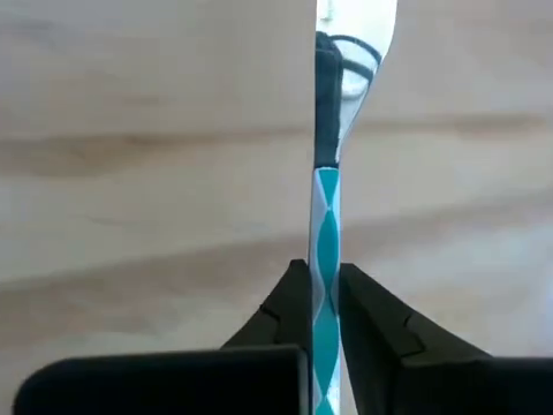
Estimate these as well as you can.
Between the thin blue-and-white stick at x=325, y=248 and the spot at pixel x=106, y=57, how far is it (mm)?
90

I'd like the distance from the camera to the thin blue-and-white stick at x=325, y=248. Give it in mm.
95

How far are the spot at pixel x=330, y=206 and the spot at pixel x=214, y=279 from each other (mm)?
78

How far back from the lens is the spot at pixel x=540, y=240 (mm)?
241

